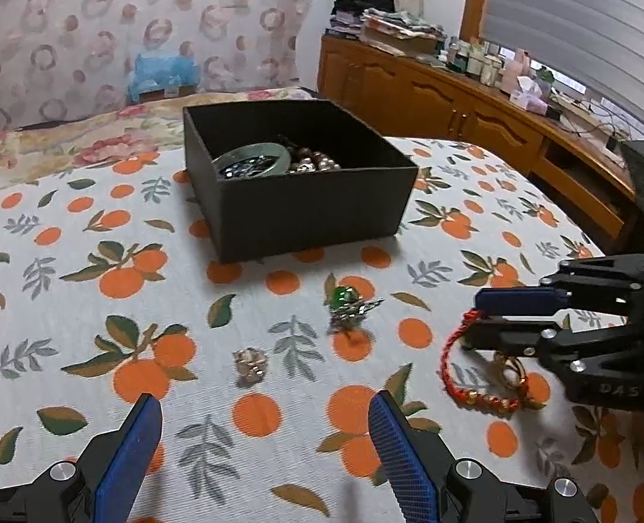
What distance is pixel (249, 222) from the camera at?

19.4 cm.

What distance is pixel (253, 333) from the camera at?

17.6 cm.

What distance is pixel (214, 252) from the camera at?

21.4 cm.

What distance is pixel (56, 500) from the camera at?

4.9 cm.

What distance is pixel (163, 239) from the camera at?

21.5 cm.

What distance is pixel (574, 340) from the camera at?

14.5 cm.

